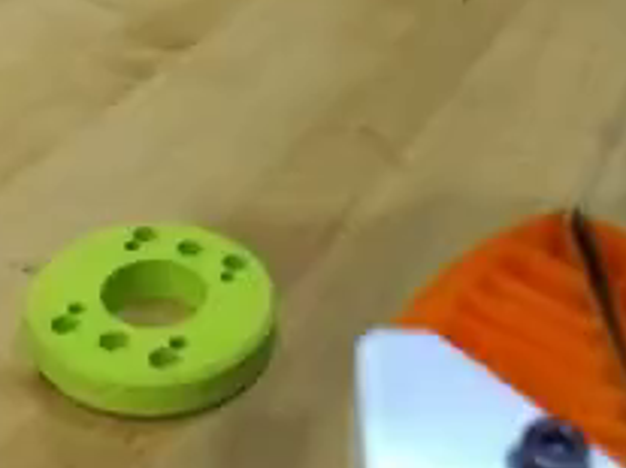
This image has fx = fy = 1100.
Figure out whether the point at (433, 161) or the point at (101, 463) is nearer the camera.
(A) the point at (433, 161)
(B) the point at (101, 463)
(B)
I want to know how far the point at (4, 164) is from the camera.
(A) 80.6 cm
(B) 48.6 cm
(B)
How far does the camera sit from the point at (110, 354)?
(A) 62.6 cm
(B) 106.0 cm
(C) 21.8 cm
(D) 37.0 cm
(D)
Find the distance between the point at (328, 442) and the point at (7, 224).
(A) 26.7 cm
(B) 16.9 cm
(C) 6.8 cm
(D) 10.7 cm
(B)
